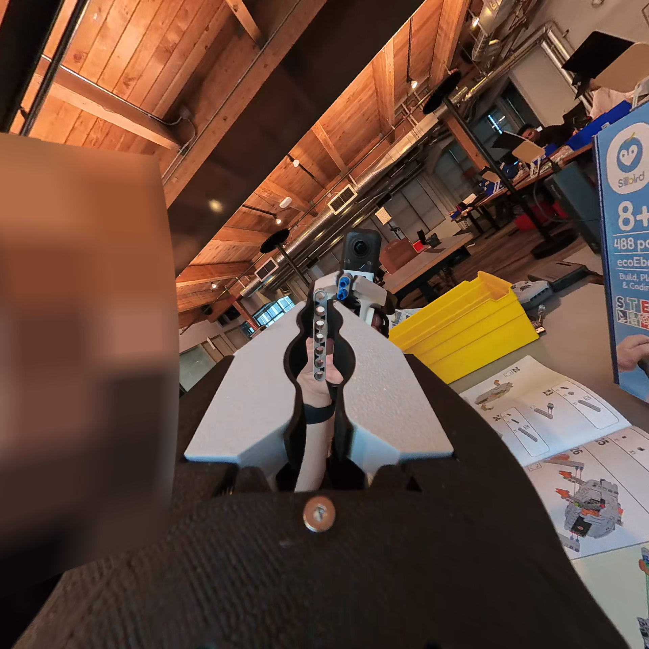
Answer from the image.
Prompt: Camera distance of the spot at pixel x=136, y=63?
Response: 223.3 cm

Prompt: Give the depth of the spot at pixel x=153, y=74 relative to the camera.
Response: 238.8 cm

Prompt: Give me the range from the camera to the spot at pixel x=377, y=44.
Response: 232.1 cm

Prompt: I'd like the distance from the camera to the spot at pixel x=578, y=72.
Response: 175.7 cm

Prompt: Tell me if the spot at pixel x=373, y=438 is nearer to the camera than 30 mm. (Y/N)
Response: N

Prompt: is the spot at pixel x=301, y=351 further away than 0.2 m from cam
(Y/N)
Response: N

